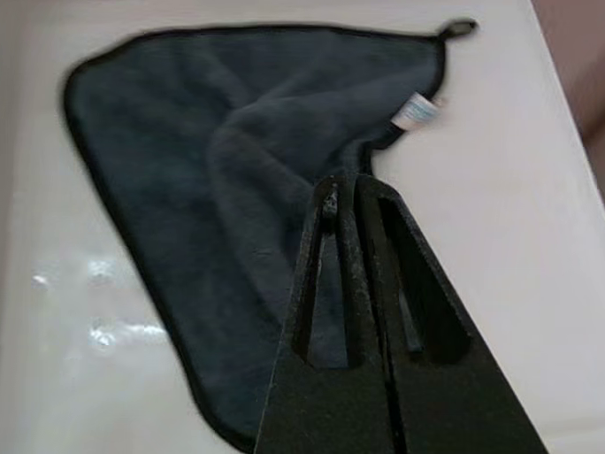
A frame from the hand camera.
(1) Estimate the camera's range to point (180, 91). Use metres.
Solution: 0.365
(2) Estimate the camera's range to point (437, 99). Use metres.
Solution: 0.370
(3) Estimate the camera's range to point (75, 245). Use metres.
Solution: 0.346
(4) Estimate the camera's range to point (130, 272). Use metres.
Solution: 0.340
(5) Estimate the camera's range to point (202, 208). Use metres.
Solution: 0.342
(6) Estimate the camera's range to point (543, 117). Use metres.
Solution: 0.371
